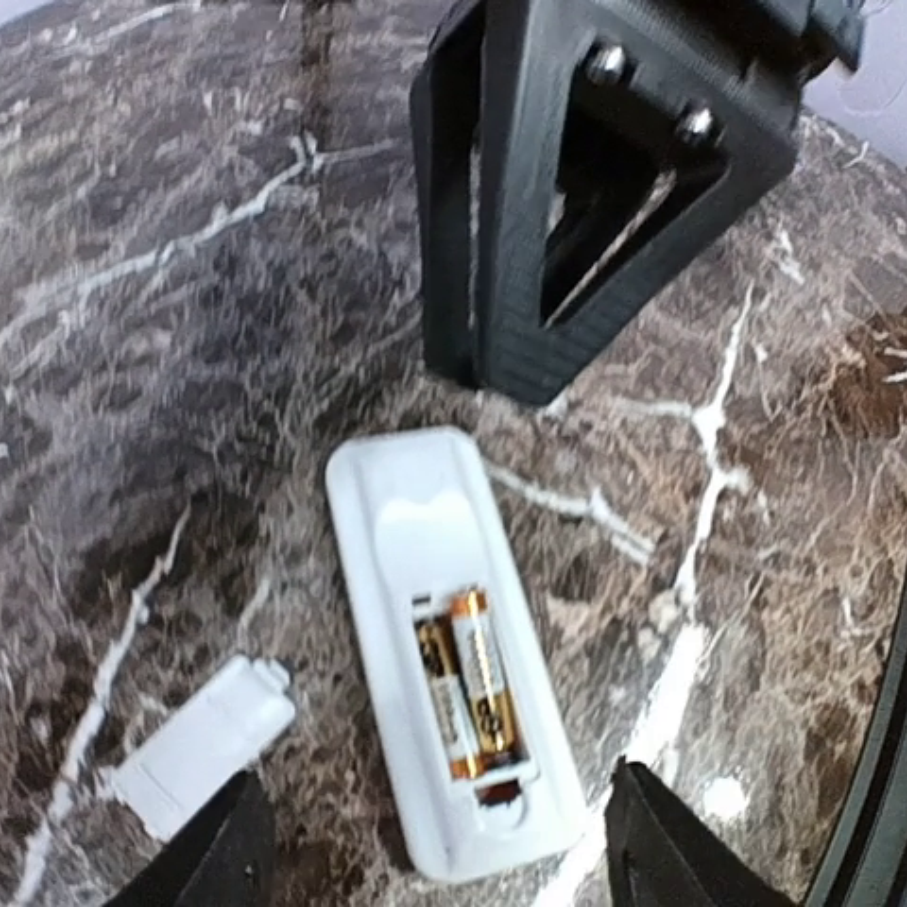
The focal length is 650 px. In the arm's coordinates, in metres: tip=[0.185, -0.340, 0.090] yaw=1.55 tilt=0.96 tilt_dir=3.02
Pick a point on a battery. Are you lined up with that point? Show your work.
Battery: pixel (435, 641)
Where the gripper would land, going straight down: (401, 802)
Gap right in the picture ≈ 0.008 m
Gap up in the picture ≈ 0.043 m
Picture right, in the arm's axes = (cos(yaw), sin(yaw)) = (cos(1.55), sin(1.55)) = (0.021, 1.000)
Picture up, in the arm's axes = (-sin(yaw), cos(yaw)) = (-1.000, 0.021)
Move = gap right * picture right + gap up * picture up = 0.008 * (0.021, 1.000) + 0.043 * (-1.000, 0.021) = (-0.043, 0.009) m
Target = tip + move = (0.185, -0.340) + (-0.043, 0.009) = (0.142, -0.331) m
Distance to move = sqrt((-0.043)^2 + 0.009^2) = 0.044 m
Lined up (within 0.02 m)? 0.044 >= 0.02, so no
